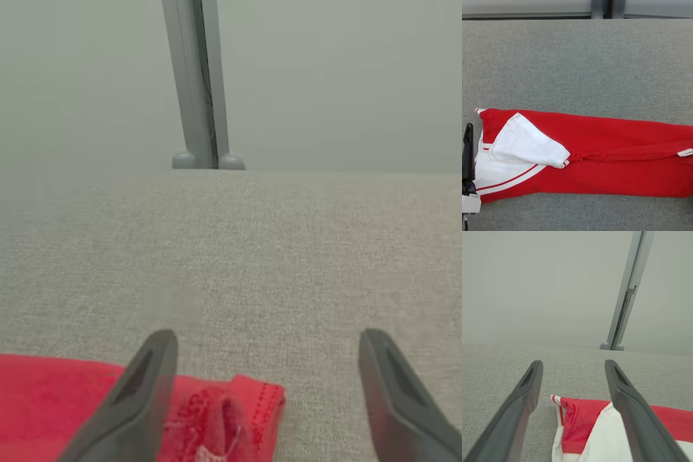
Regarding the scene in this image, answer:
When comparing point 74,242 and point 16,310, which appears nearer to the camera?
point 16,310

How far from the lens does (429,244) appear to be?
26.0cm

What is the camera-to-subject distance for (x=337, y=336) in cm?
19.9

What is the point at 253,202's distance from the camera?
1.050 ft

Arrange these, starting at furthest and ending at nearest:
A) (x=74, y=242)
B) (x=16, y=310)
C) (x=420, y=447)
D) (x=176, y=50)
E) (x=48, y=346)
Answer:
1. (x=176, y=50)
2. (x=74, y=242)
3. (x=16, y=310)
4. (x=48, y=346)
5. (x=420, y=447)

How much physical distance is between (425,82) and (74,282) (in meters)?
0.526

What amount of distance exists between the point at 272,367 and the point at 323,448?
0.042 meters

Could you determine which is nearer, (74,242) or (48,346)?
(48,346)

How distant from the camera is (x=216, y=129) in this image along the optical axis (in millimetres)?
688

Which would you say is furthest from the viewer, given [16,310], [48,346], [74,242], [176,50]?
[176,50]

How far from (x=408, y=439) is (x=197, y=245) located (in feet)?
0.671

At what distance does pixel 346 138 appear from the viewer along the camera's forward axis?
65.0cm

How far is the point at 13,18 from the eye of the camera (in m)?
0.654

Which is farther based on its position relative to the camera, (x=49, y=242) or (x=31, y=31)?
(x=31, y=31)

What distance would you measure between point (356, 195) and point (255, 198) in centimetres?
7.3

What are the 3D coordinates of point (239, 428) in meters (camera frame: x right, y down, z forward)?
(0.002, 0.059, 0.128)

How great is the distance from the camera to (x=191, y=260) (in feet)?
0.839

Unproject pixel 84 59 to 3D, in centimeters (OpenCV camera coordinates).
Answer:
(-20.1, -23.2, 66.8)

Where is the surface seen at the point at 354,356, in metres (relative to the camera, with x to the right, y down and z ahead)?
(0.053, 0.055, 0.187)

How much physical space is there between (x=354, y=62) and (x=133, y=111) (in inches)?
12.46

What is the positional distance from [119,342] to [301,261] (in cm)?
10.8

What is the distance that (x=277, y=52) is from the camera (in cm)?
61.2

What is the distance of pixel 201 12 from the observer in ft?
2.041
